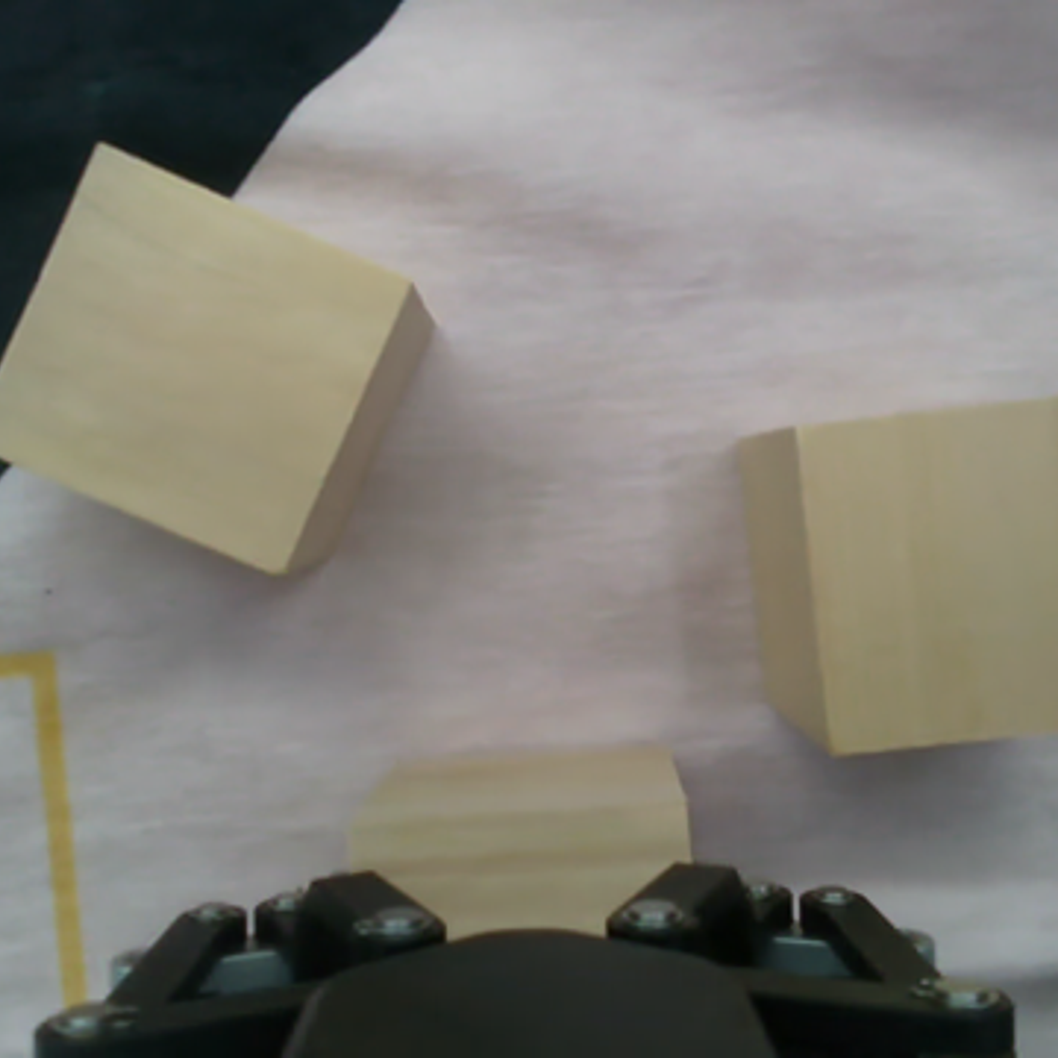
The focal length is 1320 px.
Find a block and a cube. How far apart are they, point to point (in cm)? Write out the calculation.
Block: at (218, 339), depth: about 23.5 cm
Cube: at (524, 839), depth: about 21.5 cm
Offset in the image plane: about 10.0 cm
Depth offset = 23.5 - 21.5 = 2.0 cm
Total distance = sqrt(offset in the image plane^2 + depth offset^2) = sqrt(10.0^2 + 2.0^2) = 10.2 cm
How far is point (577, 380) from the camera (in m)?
0.29
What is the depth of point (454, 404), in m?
0.29
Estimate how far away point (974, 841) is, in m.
0.30
